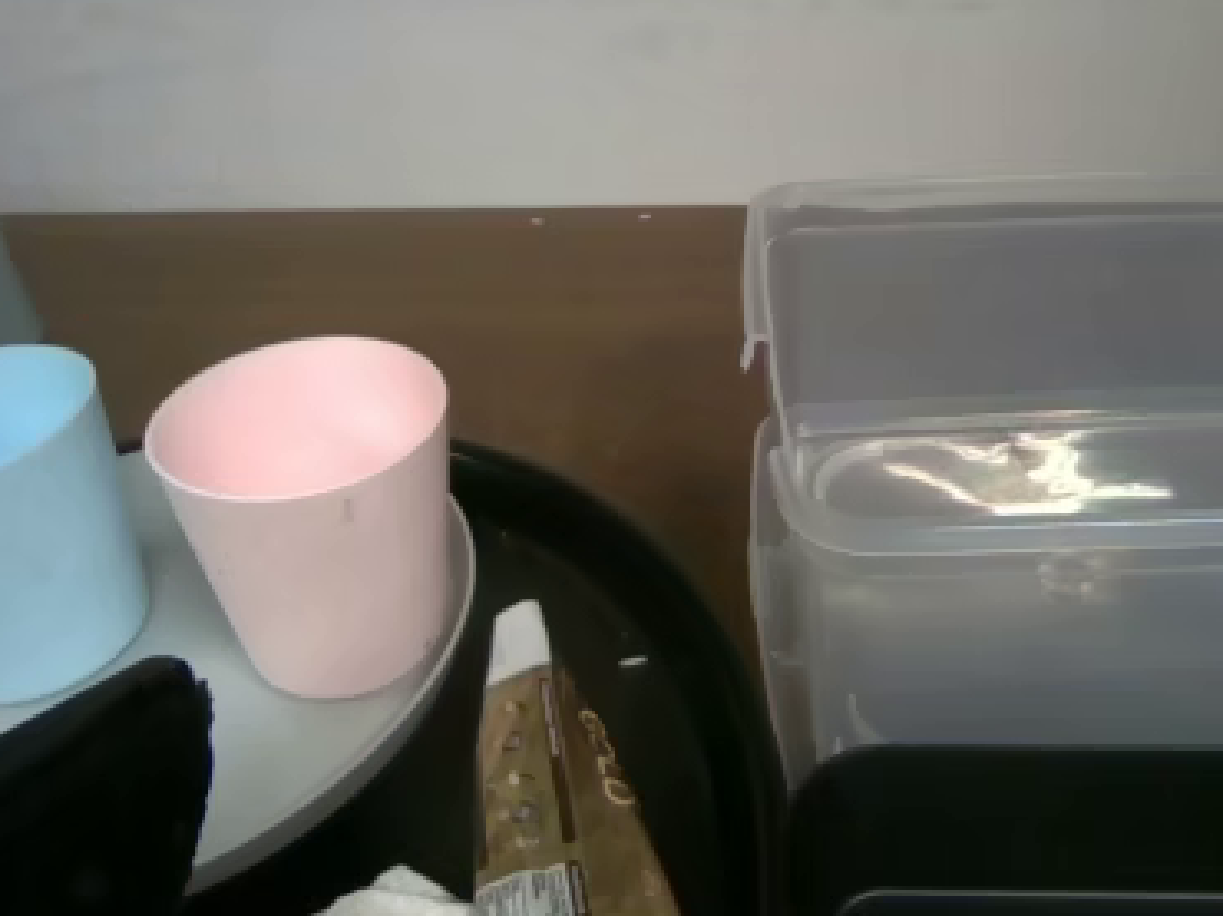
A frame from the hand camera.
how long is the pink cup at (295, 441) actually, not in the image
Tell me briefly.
I'd guess 101mm.
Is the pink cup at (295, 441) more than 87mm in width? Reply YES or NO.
NO
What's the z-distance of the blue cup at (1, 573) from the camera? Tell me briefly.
284mm from the camera.
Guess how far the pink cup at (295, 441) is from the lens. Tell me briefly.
Maybe 318mm.
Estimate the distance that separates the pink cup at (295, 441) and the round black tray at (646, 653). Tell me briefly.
The distance is about 122mm.
